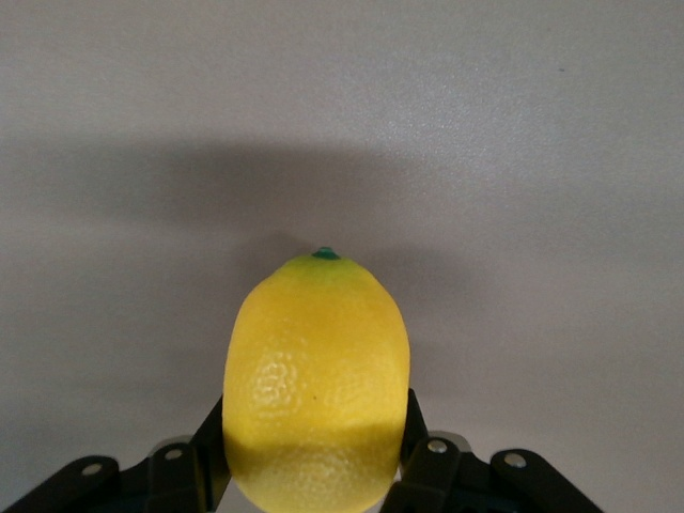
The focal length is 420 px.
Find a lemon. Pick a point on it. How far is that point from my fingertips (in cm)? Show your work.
Where the fingertips would meet: at (317, 408), depth ≈ 16.4 cm
Lemon: at (316, 379), depth ≈ 10.9 cm
Forward = object depth - fingertip depth = 10.9 - 16.4 = -5.5 cm
Right of the fingertips ≈ 0.3 cm
Down from the fingertips ≈ -2.8 cm
Distance = √(forward² + right² + down²) = √((-5.5)² + 0.3² + (-2.8)²) = 6.2 cm
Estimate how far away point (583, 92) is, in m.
0.156
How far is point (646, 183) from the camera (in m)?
0.164
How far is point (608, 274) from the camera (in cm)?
17.4
